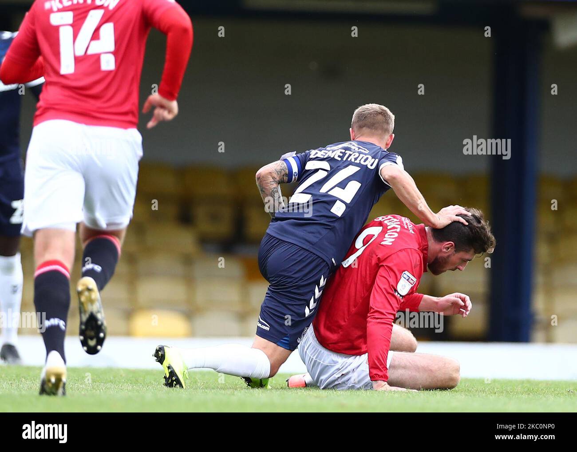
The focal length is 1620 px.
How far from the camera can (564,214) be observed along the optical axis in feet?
53.9

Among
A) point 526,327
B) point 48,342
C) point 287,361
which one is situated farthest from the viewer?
point 526,327

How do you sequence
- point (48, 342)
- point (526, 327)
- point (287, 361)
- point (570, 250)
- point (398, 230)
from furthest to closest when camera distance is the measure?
point (570, 250)
point (526, 327)
point (287, 361)
point (398, 230)
point (48, 342)

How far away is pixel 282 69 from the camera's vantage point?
55.5 feet

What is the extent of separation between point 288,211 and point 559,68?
10847 mm

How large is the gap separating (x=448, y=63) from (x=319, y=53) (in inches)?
54.2

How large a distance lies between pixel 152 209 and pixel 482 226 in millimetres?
9522

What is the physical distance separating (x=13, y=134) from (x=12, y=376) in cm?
202

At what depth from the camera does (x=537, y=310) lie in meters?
15.2

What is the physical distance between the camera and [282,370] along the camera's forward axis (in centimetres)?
966

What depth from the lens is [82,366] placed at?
920 cm

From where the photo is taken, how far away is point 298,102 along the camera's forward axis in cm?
1717

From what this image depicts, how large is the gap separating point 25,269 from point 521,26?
15.9 feet

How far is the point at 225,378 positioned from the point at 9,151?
187 centimetres

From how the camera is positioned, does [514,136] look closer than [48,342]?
No

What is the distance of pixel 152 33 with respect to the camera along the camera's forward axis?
1630cm

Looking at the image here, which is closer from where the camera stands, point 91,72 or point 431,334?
point 91,72

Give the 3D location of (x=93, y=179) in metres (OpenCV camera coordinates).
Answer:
(-0.66, -0.16, 5.48)

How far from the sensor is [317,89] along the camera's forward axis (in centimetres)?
1709

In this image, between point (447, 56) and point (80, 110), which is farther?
point (447, 56)

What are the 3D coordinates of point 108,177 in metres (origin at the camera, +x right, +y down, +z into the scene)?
(-0.61, -0.16, 5.50)

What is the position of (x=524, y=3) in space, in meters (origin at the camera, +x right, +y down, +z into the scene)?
(1.81, -1.70, 12.45)

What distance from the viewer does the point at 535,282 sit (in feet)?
50.7
